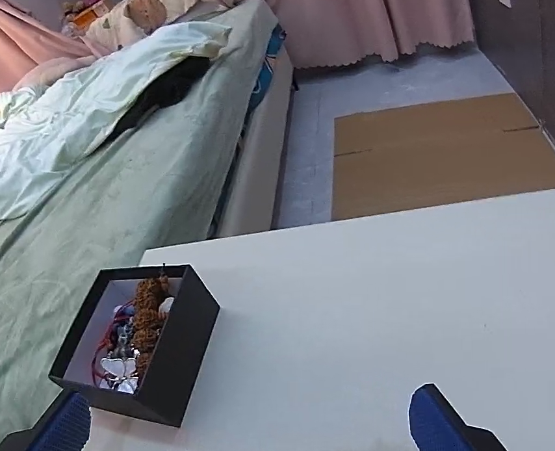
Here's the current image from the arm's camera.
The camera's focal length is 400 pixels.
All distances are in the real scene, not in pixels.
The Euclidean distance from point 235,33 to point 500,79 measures 988 millimeters.
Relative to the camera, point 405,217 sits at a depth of 354 millimeters.
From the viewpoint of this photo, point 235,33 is 1111 millimeters away.
